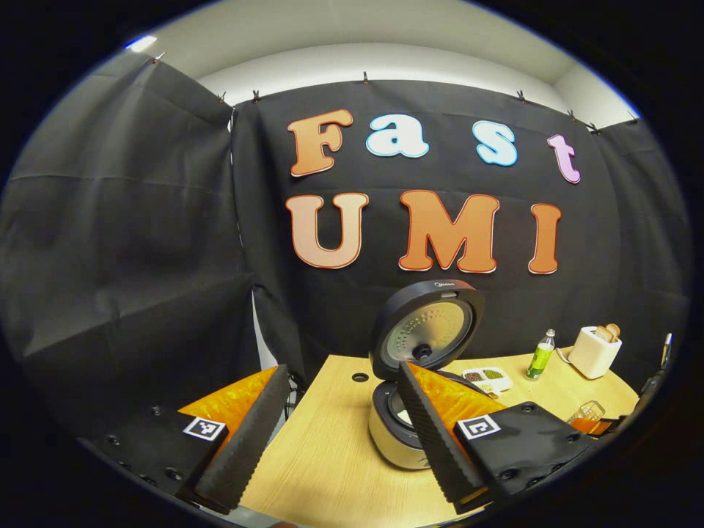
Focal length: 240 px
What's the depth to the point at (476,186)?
28.4 inches
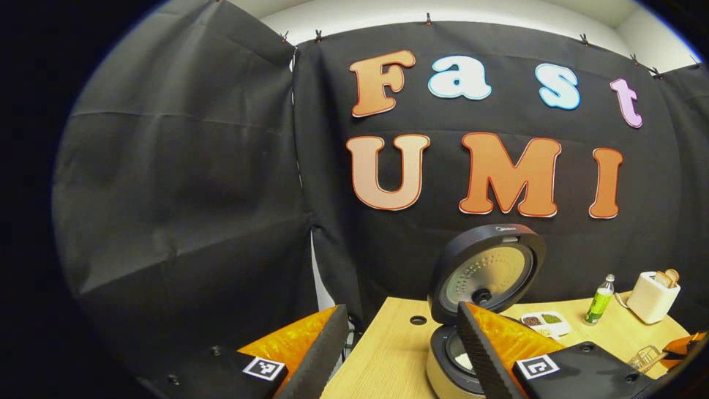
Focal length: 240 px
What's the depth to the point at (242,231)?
27.2 inches
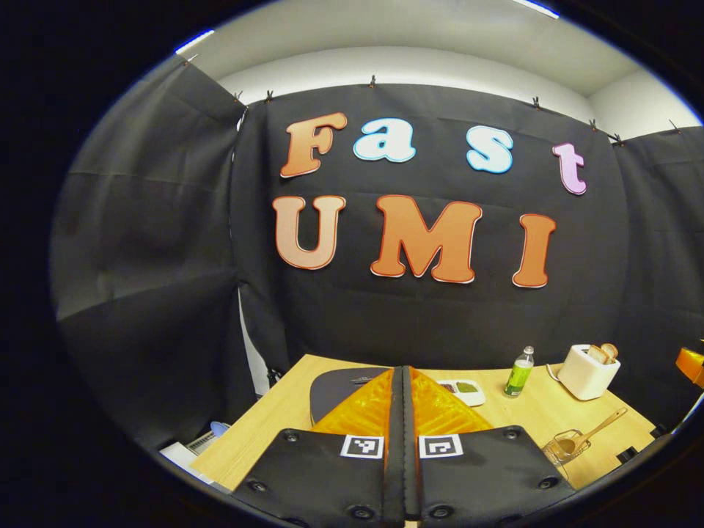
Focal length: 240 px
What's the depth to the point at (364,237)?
32.1 inches
